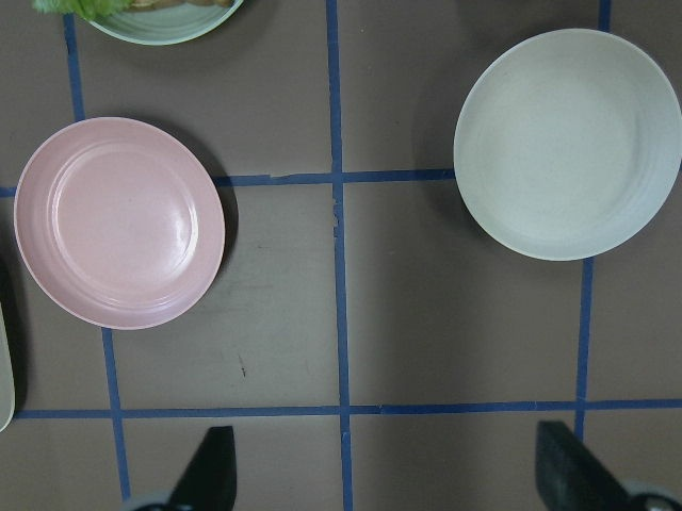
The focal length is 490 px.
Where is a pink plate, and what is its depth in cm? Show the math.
Pixel: (119, 224)
Endpoints: (119, 118), (119, 328)
Span in pixels = 328 - 118 = 210 px
Actual span ≈ 20.5 cm
Depth = focal length * actual span / span in pixels = 490 * 20.5 / 210 = 47.8 cm
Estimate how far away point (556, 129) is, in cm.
45.4
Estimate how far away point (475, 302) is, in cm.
49.4
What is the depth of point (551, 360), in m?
0.501
